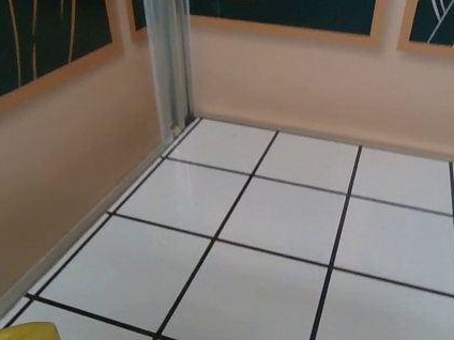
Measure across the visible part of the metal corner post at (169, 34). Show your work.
True span ≈ 4.9 cm
Edges: (148, 37), (189, 33)
Apparent span = √((189 - 148)² + (37 - 33)²) = 41 px
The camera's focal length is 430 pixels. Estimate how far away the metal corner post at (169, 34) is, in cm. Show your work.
Depth = focal length · true span / apparent span = 430 · 4.9 / 41 = 51.4 cm
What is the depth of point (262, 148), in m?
0.482
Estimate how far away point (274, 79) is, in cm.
52.6
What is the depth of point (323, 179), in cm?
43.6
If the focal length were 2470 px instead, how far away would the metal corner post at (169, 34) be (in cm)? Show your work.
Depth = focal length · true span / apparent span = 2470 · 4.9 / 41 = 295.2 cm
